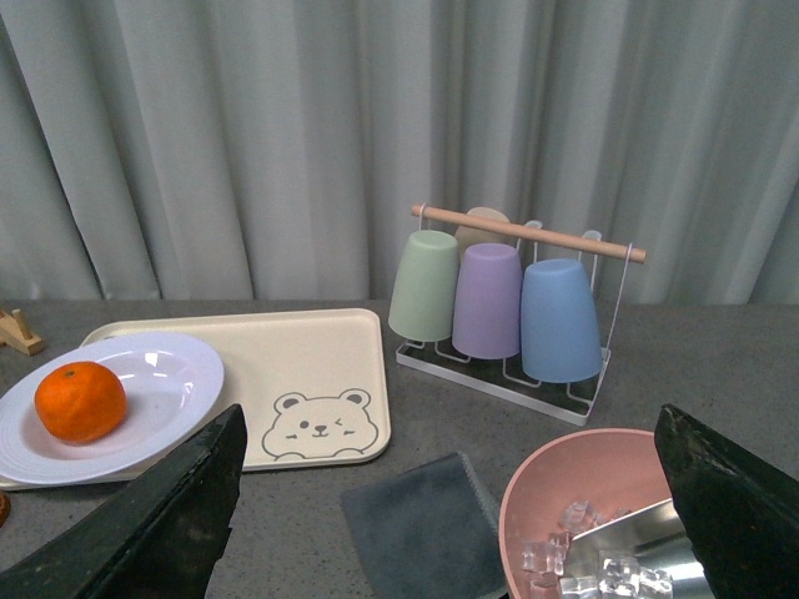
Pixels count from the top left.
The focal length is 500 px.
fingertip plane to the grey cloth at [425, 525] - 183 millimeters
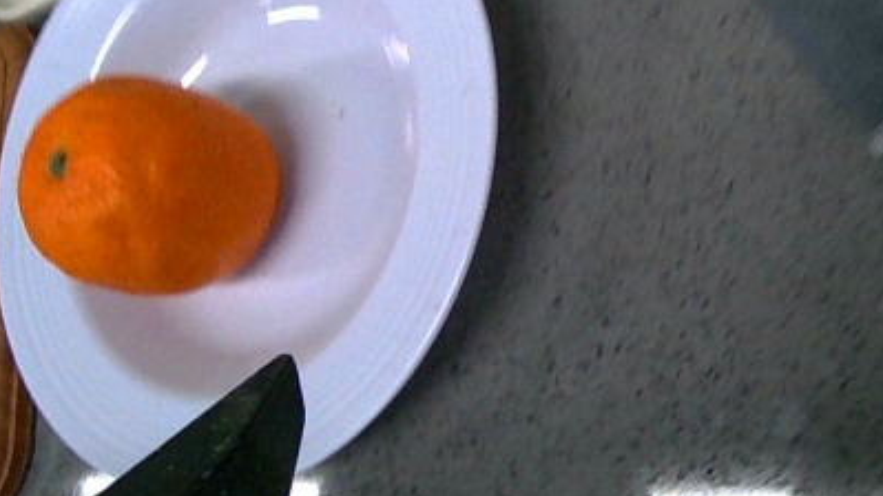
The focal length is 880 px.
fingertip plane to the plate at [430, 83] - 174 millimeters
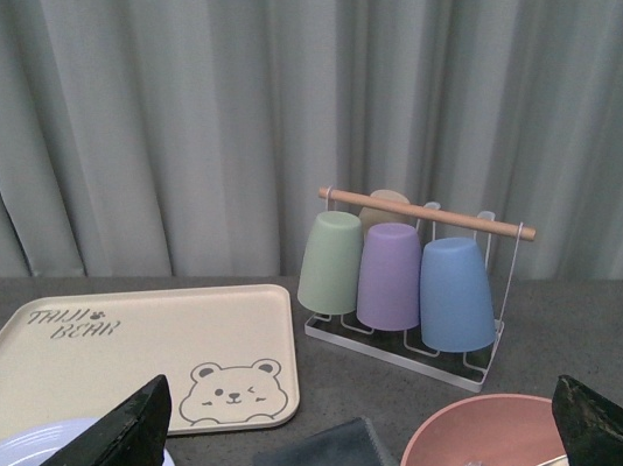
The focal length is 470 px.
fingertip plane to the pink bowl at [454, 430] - 185 millimeters
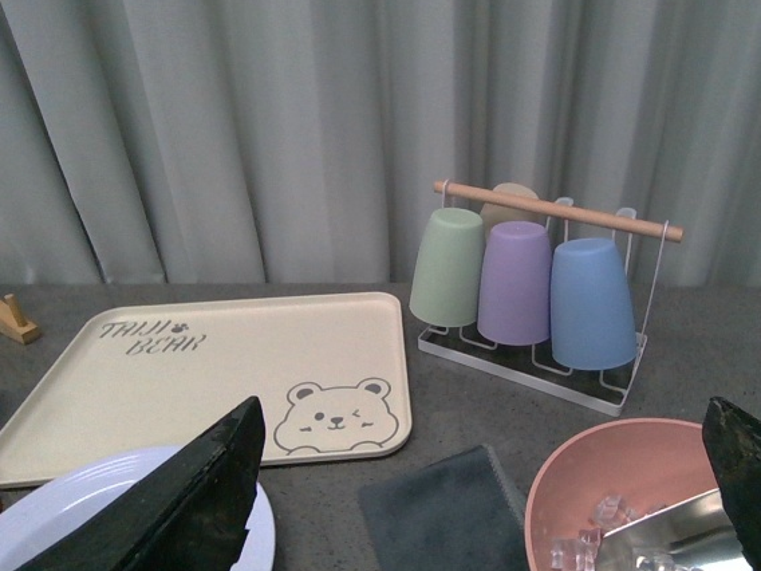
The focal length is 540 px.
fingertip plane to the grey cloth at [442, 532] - 178 millimeters
